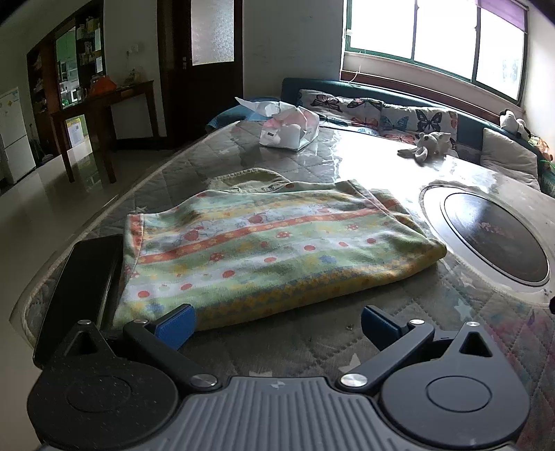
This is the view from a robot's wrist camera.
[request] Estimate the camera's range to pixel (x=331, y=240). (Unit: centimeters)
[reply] 23.3 centimeters
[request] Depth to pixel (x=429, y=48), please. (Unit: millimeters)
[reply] 1703 millimeters
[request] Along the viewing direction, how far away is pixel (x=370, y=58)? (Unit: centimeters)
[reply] 187.0 centimeters
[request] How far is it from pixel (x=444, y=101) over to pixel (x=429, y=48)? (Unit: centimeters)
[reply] 74.9 centimeters
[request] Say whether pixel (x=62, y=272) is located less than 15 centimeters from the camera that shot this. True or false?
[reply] false
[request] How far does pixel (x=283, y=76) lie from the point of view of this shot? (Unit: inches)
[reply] 68.2 inches
